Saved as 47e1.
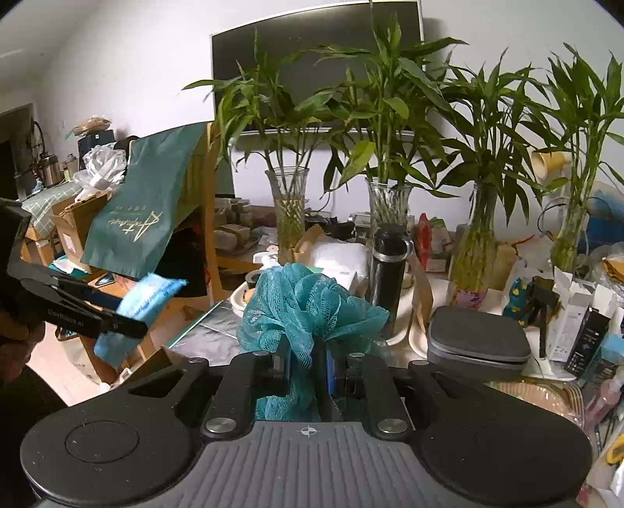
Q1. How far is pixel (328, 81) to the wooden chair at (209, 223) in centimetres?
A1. 72.4 centimeters.

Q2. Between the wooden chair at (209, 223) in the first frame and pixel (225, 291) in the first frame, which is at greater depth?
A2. Pixel (225, 291) in the first frame.

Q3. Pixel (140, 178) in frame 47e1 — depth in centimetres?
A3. 92.4 centimeters.

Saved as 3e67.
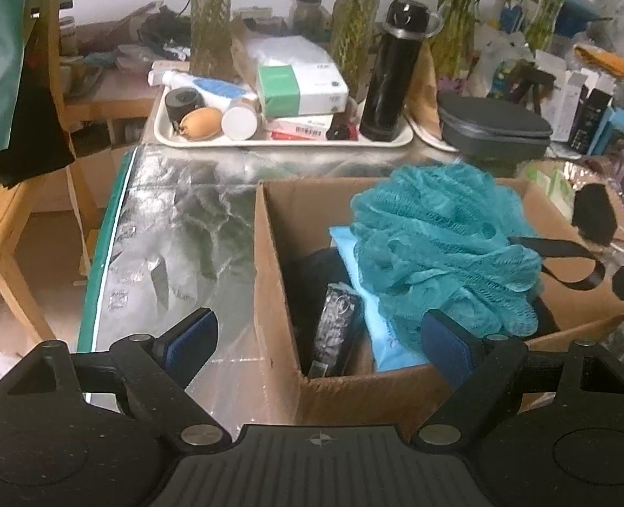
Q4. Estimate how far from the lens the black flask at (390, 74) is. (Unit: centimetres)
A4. 56.3 centimeters.

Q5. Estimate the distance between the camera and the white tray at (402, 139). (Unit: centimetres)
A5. 65.2 centimeters.

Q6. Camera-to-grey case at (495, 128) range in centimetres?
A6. 58.3 centimeters.

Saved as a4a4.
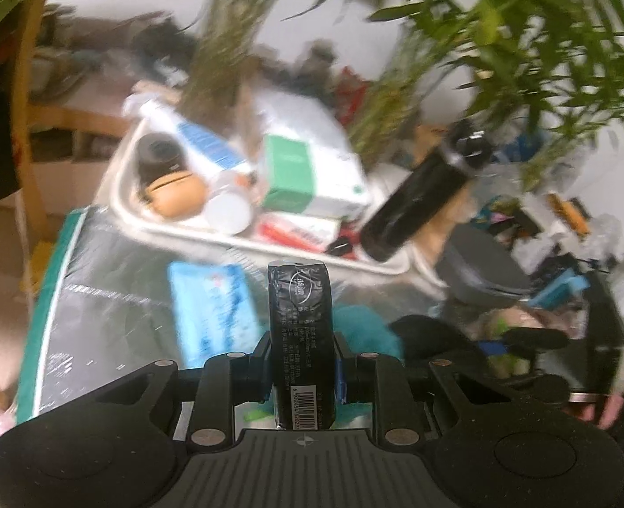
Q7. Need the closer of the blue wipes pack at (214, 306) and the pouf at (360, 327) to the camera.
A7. The pouf.

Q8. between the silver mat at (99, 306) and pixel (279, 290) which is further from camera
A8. The silver mat at (99, 306).

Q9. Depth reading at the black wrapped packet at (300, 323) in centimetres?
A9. 11.9 centimeters.

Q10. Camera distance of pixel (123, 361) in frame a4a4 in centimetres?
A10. 24.0 centimeters.

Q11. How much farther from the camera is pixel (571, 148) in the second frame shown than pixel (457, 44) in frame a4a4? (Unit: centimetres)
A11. 38.4 centimeters.

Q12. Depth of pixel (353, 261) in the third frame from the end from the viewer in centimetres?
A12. 71.3 centimeters.

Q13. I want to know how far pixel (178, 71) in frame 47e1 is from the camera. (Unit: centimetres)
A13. 118.7 centimeters.

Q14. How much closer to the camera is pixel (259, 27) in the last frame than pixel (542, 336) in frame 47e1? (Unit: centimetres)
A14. 11.7 centimeters.

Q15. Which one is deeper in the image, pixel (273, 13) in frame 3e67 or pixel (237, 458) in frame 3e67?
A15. Pixel (273, 13) in frame 3e67.

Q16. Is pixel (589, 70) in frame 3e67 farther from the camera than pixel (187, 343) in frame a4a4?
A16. Yes.

